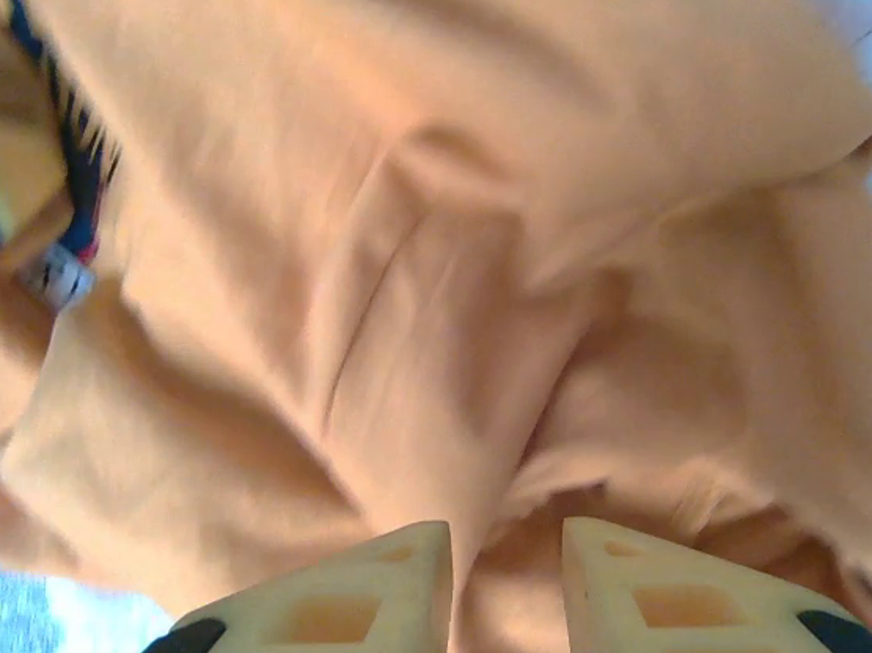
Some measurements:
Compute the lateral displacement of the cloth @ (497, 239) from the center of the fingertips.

left 0.1 cm

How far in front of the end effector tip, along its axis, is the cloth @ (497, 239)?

approximately 8.4 cm

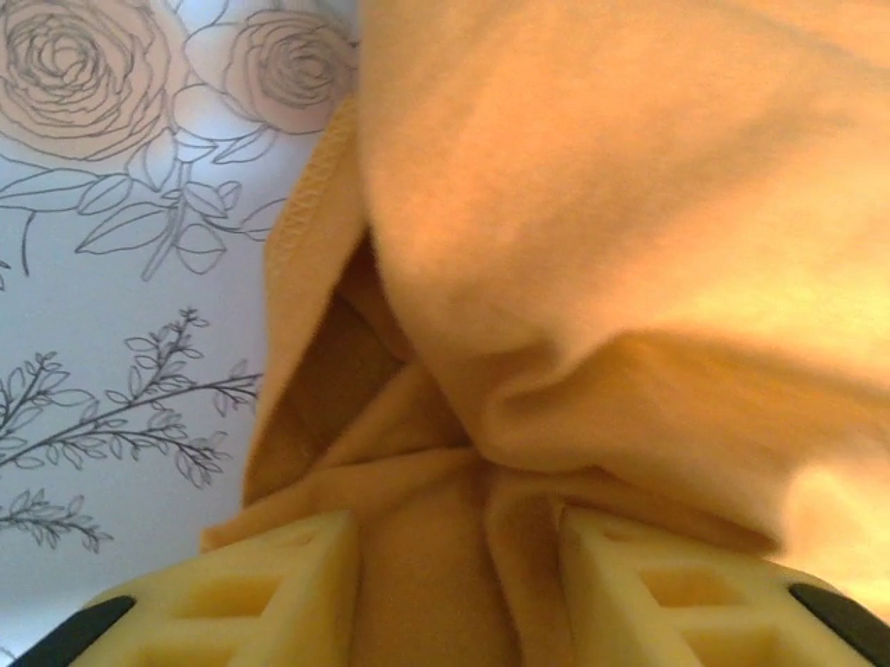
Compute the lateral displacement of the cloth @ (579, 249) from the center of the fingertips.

right 1.7 cm

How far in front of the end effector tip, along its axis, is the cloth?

approximately 0.7 cm

